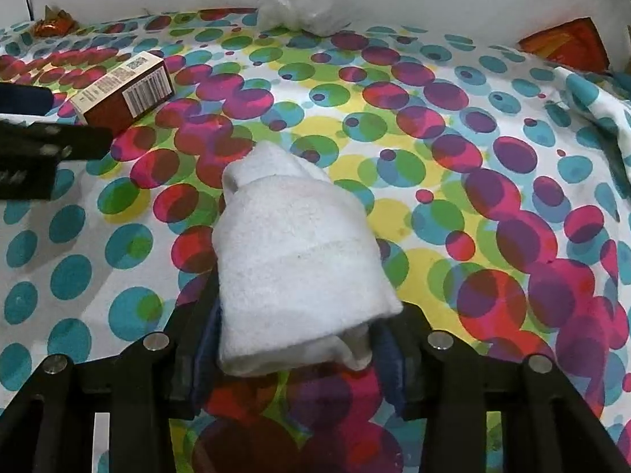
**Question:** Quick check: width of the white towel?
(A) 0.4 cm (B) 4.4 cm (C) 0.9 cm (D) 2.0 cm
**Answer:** B

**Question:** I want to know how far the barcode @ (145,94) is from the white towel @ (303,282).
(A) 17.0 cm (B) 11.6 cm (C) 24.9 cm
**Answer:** A

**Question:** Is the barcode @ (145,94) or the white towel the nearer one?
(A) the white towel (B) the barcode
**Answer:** A

